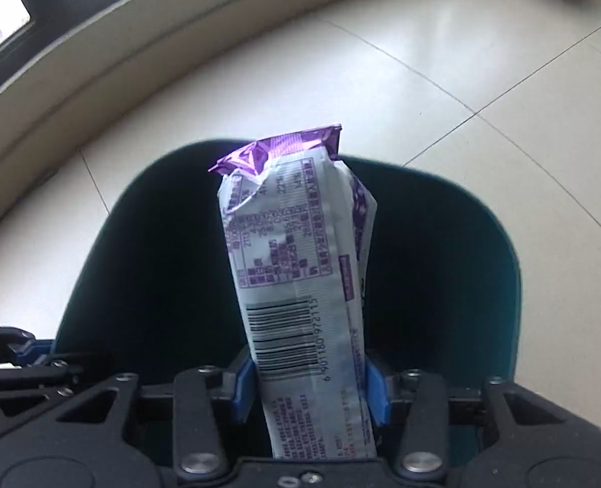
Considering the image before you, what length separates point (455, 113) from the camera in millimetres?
578

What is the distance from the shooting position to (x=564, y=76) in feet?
2.072

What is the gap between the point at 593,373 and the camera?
0.368 metres

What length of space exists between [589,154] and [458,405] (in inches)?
27.52

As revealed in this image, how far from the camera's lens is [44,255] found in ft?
1.719

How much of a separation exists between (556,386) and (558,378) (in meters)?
0.010

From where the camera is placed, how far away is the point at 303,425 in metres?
0.122

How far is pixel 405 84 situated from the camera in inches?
24.22

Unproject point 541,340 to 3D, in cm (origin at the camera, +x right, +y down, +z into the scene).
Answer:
(31.6, 12.1, 40.0)

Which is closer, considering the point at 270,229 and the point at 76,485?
the point at 76,485

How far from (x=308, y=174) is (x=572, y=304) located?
49.6 centimetres

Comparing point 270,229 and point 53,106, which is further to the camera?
point 53,106

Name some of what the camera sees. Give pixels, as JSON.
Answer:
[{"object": "curved window sill", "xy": [169, 50]}]

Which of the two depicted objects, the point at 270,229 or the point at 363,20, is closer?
the point at 270,229

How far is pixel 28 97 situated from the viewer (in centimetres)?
45.8

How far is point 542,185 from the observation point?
50.3 cm

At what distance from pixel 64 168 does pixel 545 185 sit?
85.5 centimetres

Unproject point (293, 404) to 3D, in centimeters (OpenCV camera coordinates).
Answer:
(-0.3, 5.5, 12.1)
